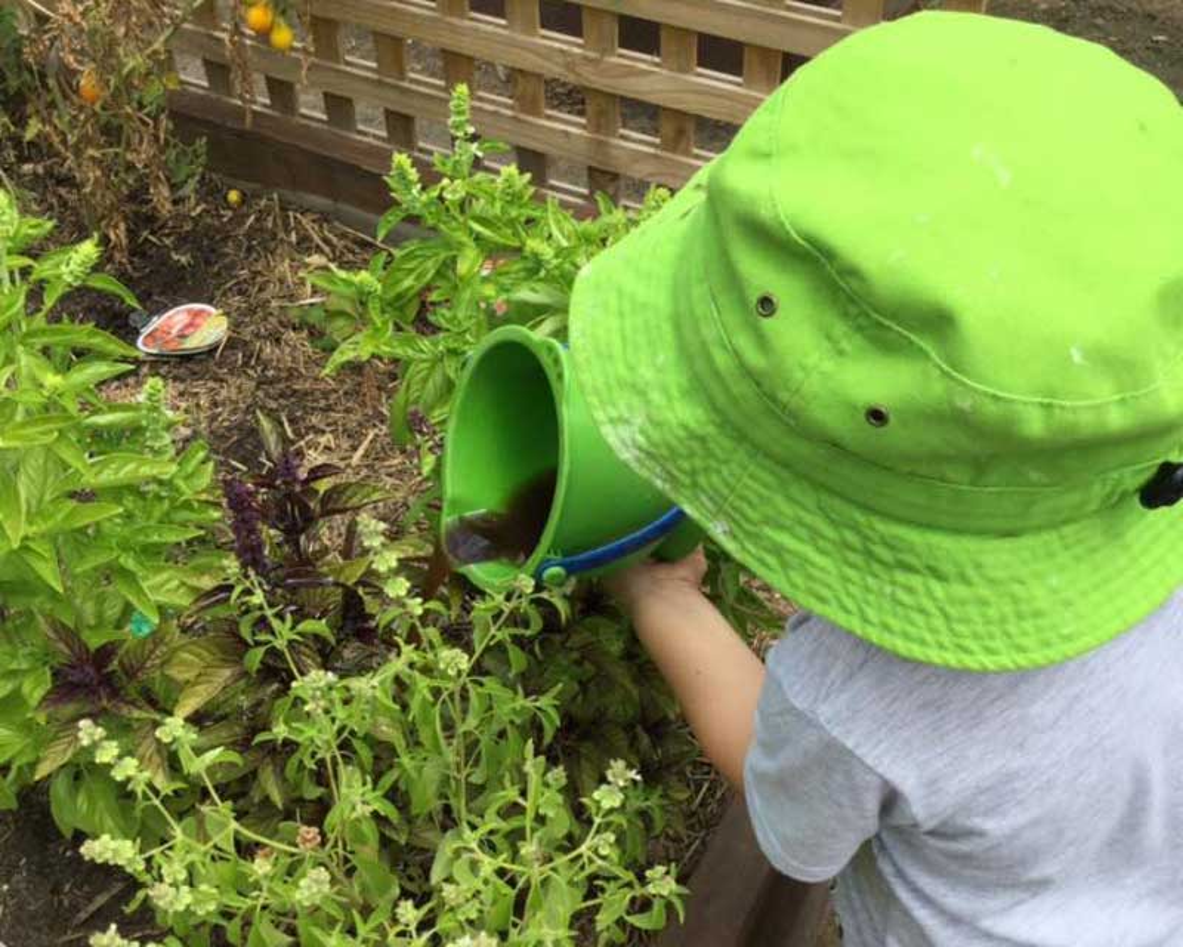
[request] Where along the depth axis is the blue bucket handle located at (609, 549), counting from the camera?
[reply] approx. 1.165 metres
[request] Could you work out the distance between the blue bucket handle located at (609, 549) and the point at (828, 474)?
[reply] approx. 0.242 metres
[request] Is the point at (864, 589) less than 2 metres from the camera? Yes or no?
[reply] yes
[request] What's the as-the-crow-flies distance from the point at (1093, 283) to the point at (864, 589)?
[reply] approx. 0.186 metres
[request] Is the point at (828, 474) at less than 0.52 metres from the camera? Yes or no?
[reply] no
[request] Depth of the point at (1093, 283) from the viewer?
[reply] approx. 0.885 metres
[request] What's the camera's distance to the point at (929, 639)?
[reply] approx. 0.961 metres
